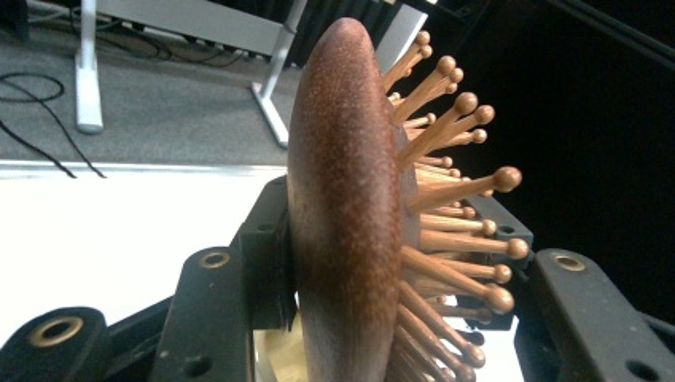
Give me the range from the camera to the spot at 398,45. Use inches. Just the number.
92.1
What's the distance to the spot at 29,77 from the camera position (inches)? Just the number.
47.6
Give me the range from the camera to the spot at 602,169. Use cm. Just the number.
96.8
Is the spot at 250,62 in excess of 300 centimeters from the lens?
no
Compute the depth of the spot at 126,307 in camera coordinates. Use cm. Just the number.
23.0
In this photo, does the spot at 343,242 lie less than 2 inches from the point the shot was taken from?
no
